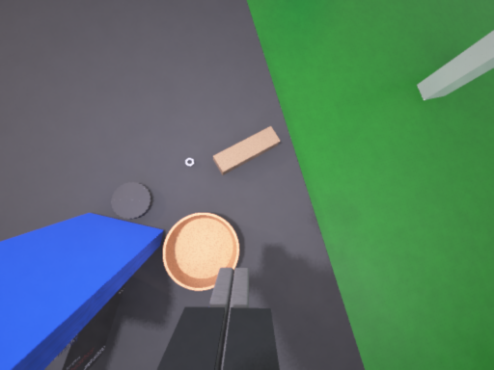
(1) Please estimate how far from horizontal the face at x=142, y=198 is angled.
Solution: 0°.
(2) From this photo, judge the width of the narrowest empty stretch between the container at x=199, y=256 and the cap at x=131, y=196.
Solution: 5.5 centimeters.
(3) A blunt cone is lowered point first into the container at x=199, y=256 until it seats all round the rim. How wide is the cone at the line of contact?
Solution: 9.8 centimeters.
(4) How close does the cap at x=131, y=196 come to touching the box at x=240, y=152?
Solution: 11.5 centimeters.
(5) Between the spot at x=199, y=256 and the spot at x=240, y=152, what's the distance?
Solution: 17.9 centimeters.
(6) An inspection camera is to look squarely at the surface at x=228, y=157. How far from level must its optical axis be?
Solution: 90°.
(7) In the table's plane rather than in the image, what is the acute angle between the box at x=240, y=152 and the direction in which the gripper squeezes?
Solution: 32°.
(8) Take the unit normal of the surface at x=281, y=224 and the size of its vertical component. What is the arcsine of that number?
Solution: 90°.
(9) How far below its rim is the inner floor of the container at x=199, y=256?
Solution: 3.8 centimeters.
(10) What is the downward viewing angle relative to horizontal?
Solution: 77°.
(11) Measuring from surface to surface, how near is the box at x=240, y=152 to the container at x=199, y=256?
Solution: 7.0 centimeters.
